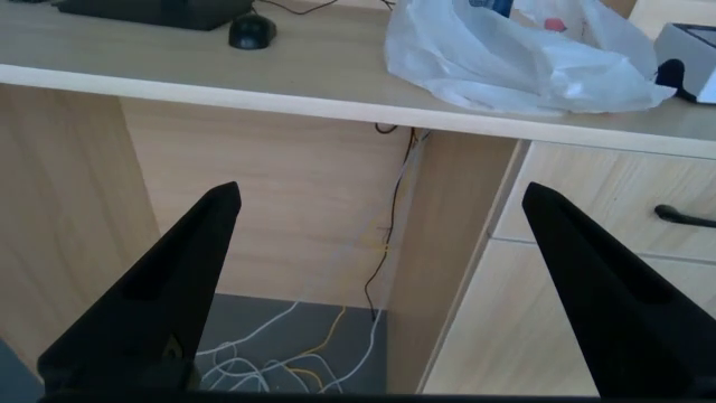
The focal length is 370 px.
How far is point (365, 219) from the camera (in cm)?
102.0
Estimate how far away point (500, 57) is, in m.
0.32
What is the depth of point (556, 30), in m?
0.49
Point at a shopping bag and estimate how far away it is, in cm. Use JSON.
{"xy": [526, 50], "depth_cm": 29.6}
